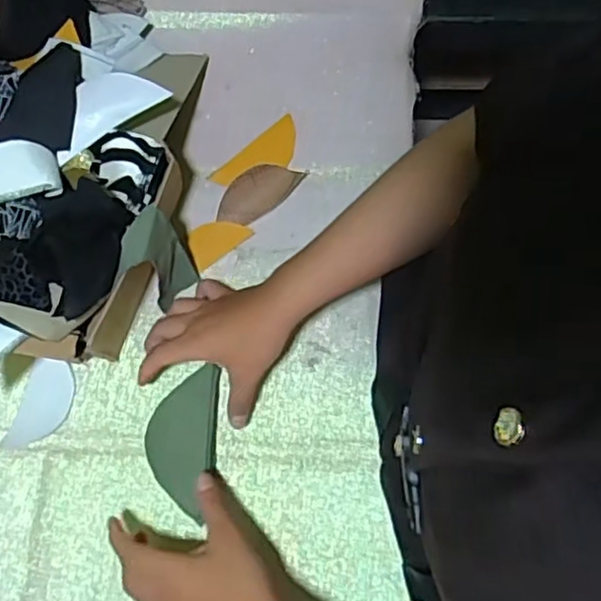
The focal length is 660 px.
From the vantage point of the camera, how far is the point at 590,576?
244mm

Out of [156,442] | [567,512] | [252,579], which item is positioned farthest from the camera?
[156,442]

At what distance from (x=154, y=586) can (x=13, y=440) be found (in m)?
0.190

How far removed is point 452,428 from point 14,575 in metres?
0.436

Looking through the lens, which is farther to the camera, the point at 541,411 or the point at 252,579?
the point at 252,579

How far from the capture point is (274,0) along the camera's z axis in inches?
26.50

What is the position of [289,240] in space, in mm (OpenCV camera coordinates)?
(-12, -62, 638)

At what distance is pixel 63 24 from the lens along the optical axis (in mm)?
599

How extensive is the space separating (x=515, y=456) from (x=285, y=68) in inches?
20.15

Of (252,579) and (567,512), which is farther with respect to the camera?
(252,579)

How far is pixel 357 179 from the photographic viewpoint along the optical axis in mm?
651

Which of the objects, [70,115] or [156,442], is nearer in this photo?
[70,115]

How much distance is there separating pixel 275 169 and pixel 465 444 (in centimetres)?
40.2

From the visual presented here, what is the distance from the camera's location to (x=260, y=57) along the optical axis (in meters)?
0.673

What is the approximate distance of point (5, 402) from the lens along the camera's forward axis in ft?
1.983

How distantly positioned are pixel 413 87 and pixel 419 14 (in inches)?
3.38

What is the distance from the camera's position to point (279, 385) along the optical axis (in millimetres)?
613

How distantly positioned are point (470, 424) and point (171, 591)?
1.011 ft

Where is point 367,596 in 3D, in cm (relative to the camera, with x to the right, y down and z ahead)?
(4.9, 22.5, 57.9)

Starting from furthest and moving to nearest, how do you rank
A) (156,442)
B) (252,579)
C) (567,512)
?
(156,442)
(252,579)
(567,512)

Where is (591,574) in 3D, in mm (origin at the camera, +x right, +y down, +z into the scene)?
(93, 85, 243)

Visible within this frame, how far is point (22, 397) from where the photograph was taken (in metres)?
0.604

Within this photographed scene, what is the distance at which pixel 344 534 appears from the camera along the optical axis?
58.9 centimetres
